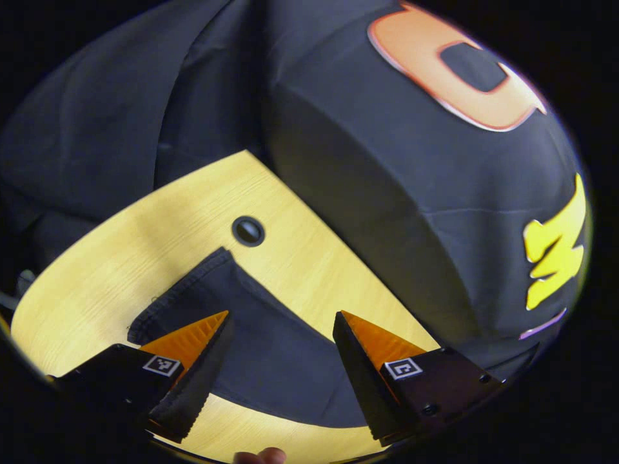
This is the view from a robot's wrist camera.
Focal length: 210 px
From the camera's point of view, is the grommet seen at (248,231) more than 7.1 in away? Yes
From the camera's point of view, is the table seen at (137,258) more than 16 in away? No
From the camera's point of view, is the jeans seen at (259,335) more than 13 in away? No
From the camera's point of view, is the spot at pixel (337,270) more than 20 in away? No
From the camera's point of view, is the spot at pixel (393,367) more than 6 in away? No
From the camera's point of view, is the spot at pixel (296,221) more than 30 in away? No
